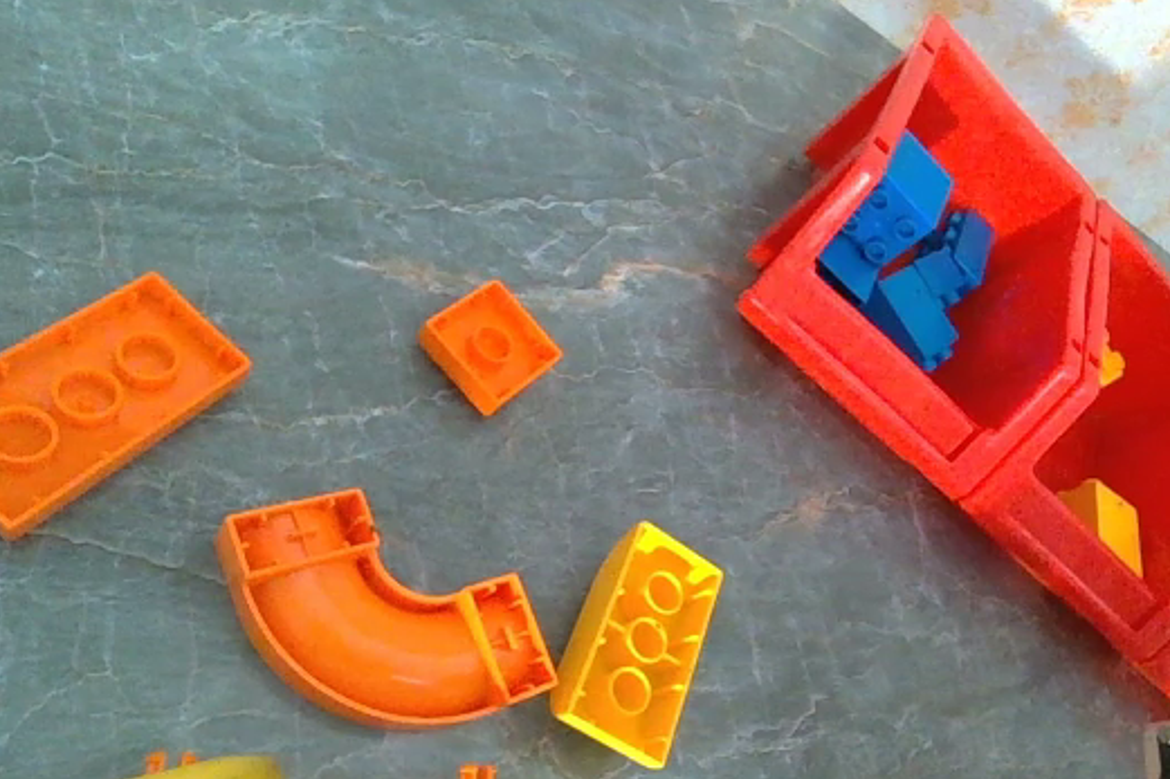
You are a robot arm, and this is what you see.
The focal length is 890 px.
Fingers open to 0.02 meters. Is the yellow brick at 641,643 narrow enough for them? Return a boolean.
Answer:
false
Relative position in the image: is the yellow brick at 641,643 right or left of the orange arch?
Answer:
right
